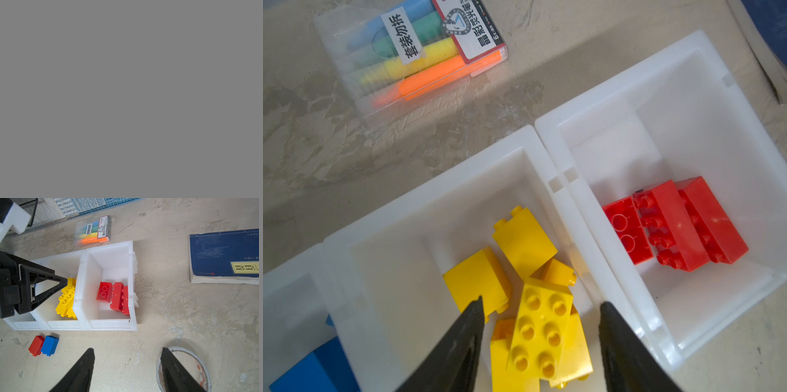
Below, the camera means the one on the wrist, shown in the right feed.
Q: you're the gripper. is the yellow six-stud brick near [541, 333] less than 80 mm from your fingertips? Yes or no?
A: Yes
